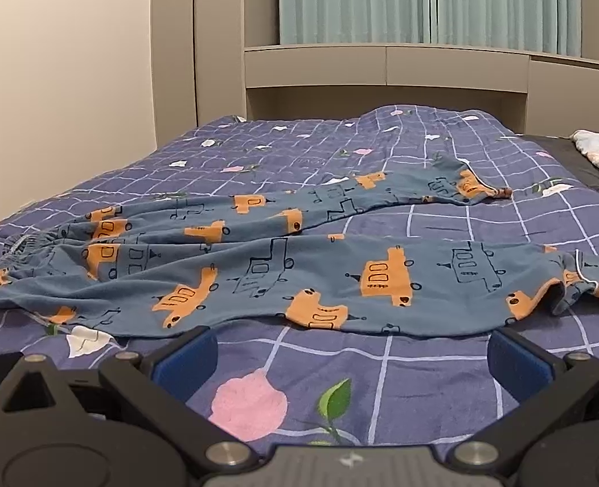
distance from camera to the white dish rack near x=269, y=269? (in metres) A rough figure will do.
I can't find the white dish rack in this picture.
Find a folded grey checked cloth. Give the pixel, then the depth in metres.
I can't tell, because I don't see any folded grey checked cloth.
